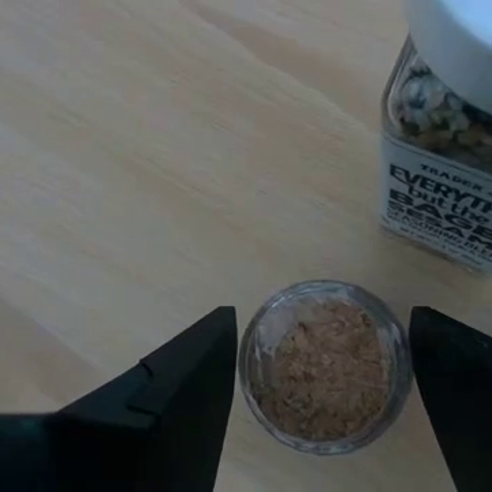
- the tan-lidded jar z-depth (centimeters): 9.3
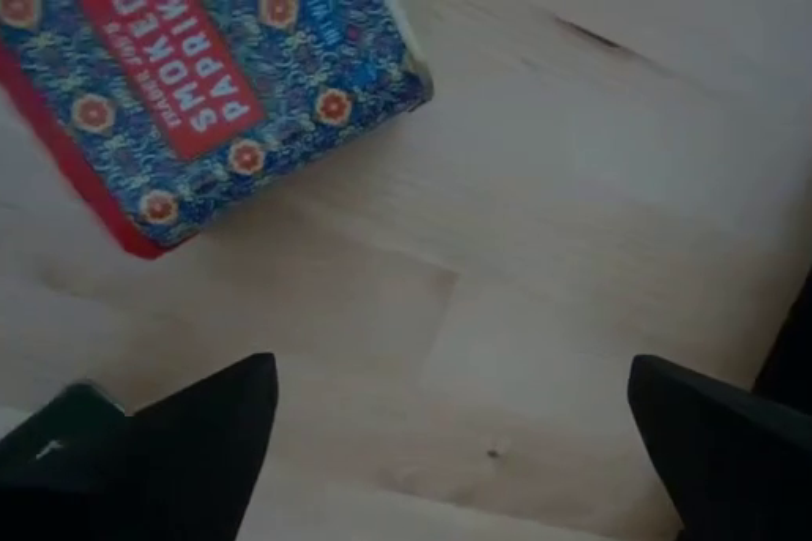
- the red tin at pixel x=215, y=95 z-depth (centimeters): 10.9
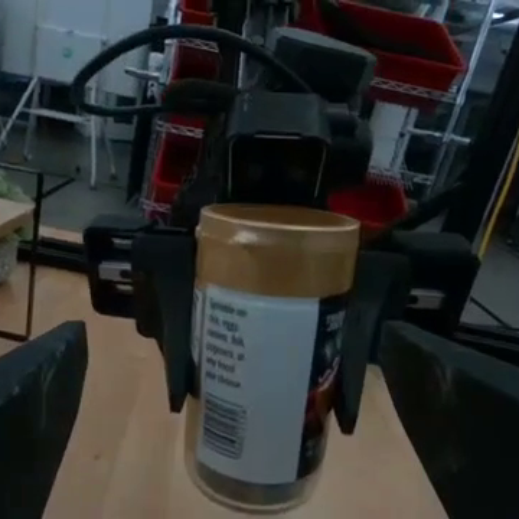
- the jar at pixel x=263, y=353 z-depth (centimeters): 15.9
